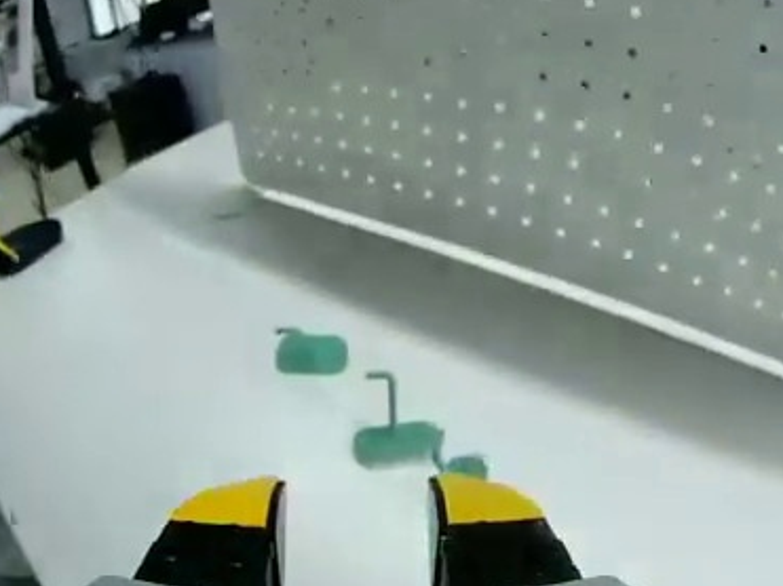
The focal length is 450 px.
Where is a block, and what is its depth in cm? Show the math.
Pixel: (311, 355)
Opposite edges: (275, 350), (347, 350)
Size in the image = 347 − 275 = 72 px
True size ≈ 4.5 cm
Depth = focal length × true size / size in the image = 450 × 4.5 / 72 = 28.1 cm
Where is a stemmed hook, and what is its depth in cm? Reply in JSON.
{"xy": [397, 439], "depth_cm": 22.0}
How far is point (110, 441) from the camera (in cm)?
23.0
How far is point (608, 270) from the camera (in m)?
0.27
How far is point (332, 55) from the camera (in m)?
0.31
